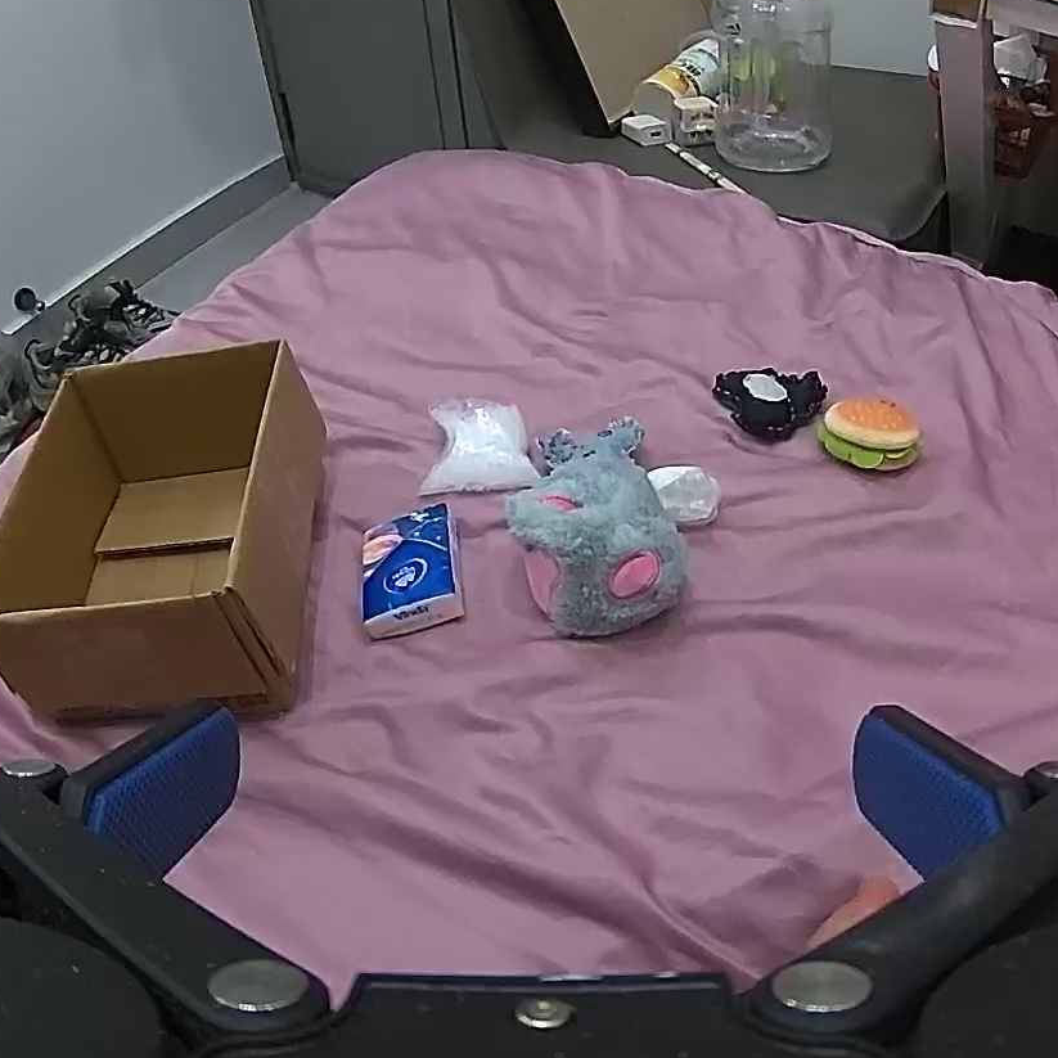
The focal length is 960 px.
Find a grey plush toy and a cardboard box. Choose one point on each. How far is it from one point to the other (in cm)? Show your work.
Grey plush toy: at (604, 555), depth ≈ 43.3 cm
Cardboard box: at (176, 608), depth ≈ 40.4 cm
Offset across the image ≈ 19.2 cm
Depth offset = 43.3 - 40.4 = 2.9 cm
Distance = sqrt(offset across the image^2 + depth offset^2) = sqrt(19.2^2 + 2.9^2) = 19.4 cm
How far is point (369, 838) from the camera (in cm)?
39.9
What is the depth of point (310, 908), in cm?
37.7
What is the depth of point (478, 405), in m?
0.595
